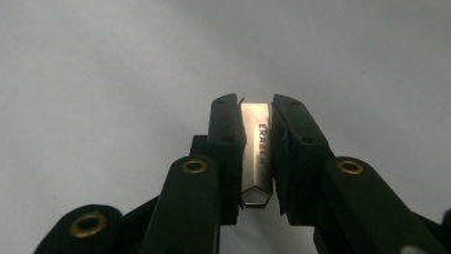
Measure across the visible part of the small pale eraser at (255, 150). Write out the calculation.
Actual size ≈ 3.3 cm
Opposite edges: (255, 102), (257, 207)
Size in the image = √((257 - 255)² + (207 - 102)²) = 105 px
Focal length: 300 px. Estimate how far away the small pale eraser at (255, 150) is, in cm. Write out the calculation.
Distance = focal length × actual size / size in the image = 300 × 3.3 / 105 = 9.4 cm
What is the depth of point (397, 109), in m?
0.129
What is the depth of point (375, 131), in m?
0.123
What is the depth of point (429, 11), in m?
0.158
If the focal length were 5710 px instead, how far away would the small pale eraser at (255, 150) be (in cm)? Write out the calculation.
Distance = focal length × actual size / size in the image = 5710 × 3.3 / 105 = 179.5 cm
